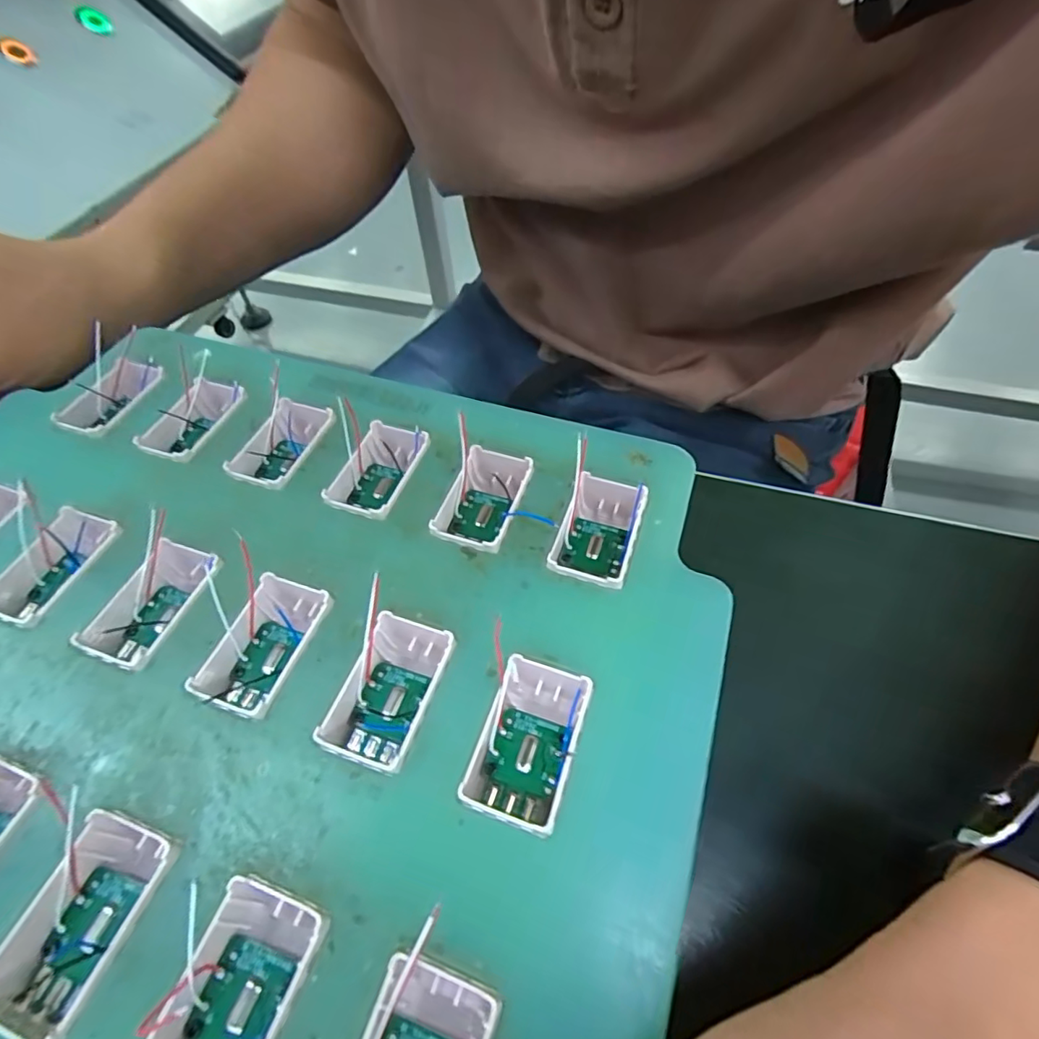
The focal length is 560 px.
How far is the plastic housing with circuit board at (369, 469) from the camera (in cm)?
16.0
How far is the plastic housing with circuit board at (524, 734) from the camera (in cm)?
11.6
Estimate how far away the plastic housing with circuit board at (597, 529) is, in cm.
14.7
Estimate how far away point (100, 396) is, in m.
0.173
